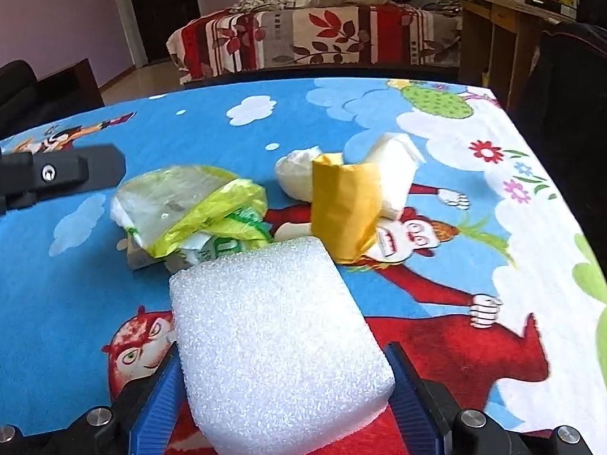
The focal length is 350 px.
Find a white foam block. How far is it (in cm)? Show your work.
Position in the image: (277, 347)
Edges: (185, 388), (360, 312)
Apparent span = sqrt((360 - 185)^2 + (388 - 312)^2) = 191 px
Physical span: about 5.8 cm
Distance from the camera = focal length * physical span / apparent span = 350 * 5.8 / 191 = 10.6 cm
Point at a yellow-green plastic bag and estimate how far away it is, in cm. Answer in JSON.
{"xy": [192, 206], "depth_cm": 17.5}
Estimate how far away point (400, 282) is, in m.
0.189
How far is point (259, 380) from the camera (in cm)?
9.4
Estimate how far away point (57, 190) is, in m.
0.105
